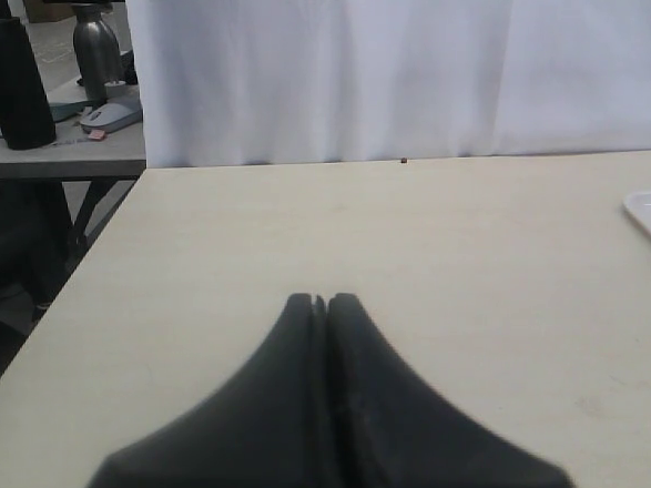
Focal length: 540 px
From where the camera is, is the point at x=562, y=159 the more distant one compared to the point at x=235, y=292? Return a boolean.
True
Let me know the depth of the point at x=382, y=83.
62.5 cm.
How far does the camera sit from the point at x=470, y=189?
60.2 cm.
